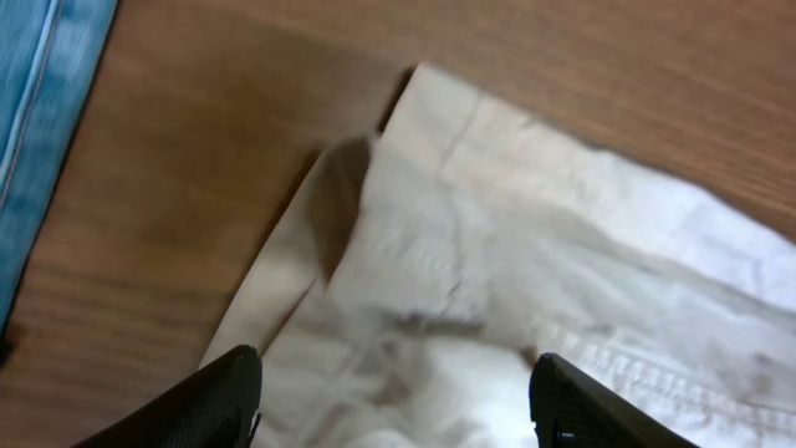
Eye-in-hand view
Is the fingertip distance to the blue cloth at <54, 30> shorter than 70 millimeters? Yes or no? Answer: no
What is the current distance between the fingertips and the beige fabric at <531, 244>? Answer: 100 millimeters
